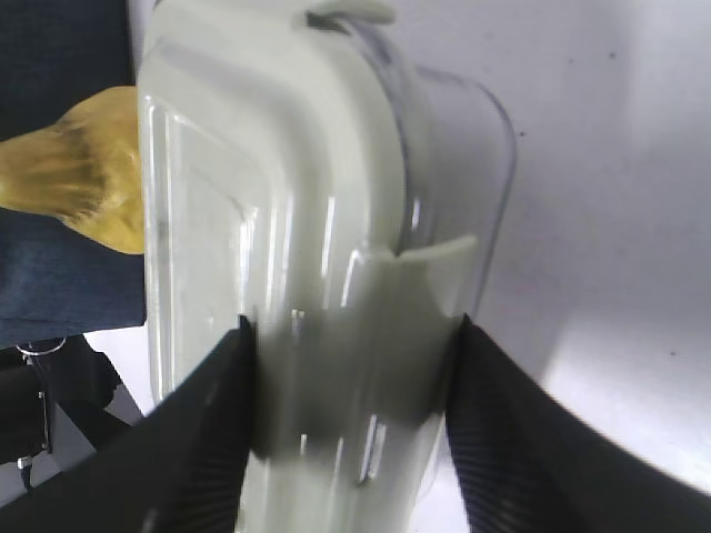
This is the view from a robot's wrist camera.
How far into the scene is the box at (311, 200), counting from the camera? Answer in a sentence.
The box at (311, 200) appears at a camera distance of 8.4 cm.
camera to pixel (543, 248) distance pls
Answer in a sentence.
The range from the camera to pixel (543, 248) is 13.1 cm.
Pixel (61, 213) or pixel (102, 305), farther from camera? Answer in a sentence.
Of pixel (61, 213) and pixel (102, 305), the one farther from the camera is pixel (102, 305).
